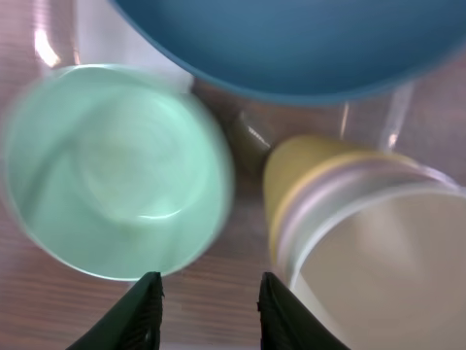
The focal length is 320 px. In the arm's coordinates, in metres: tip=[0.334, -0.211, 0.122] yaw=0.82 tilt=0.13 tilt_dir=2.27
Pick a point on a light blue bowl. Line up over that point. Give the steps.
Light blue bowl: at (286, 52)
Where the gripper would land: (208, 164)
Error right in the image ≈ 0.041 m
Error up in the image ≈ 0.071 m
Image right, in the arm's axes = (cos(yaw), sin(yaw)) = (cos(0.82), sin(0.82)) = (0.682, 0.731)
Image up, in the arm's axes = (-sin(yaw), cos(yaw)) = (-0.731, 0.682)
Move = error right * image right + error up * image up = 0.041 * (0.682, 0.731) + 0.071 * (-0.731, 0.682) = (-0.024, 0.078) m
Target = tip + move = (0.334, -0.211) + (-0.024, 0.078) = (0.310, -0.133) m
Length of the move = sqrt((-0.024)^2 + 0.078^2) = 0.082 m
Lined up before moving (within 0.02 m)? 0.082 >= 0.02, so no
